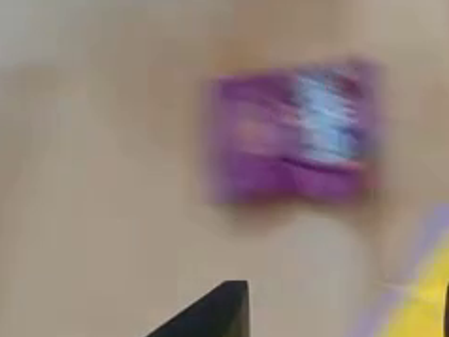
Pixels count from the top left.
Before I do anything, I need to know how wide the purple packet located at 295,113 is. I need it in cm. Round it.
7 cm

